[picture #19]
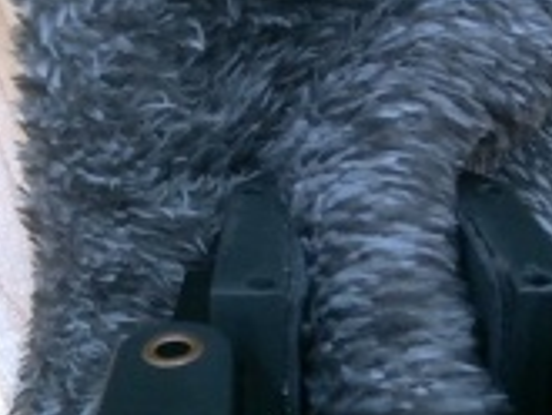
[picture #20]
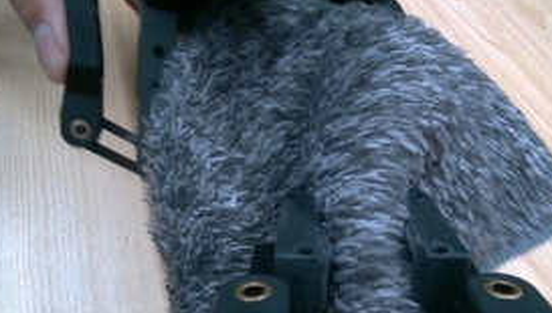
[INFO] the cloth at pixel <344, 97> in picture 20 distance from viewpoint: 10.9 cm
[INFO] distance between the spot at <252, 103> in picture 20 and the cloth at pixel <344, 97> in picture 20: 3.2 cm
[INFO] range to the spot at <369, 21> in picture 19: 9.0 cm
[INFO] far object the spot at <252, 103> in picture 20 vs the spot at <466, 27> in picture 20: the spot at <466, 27> in picture 20
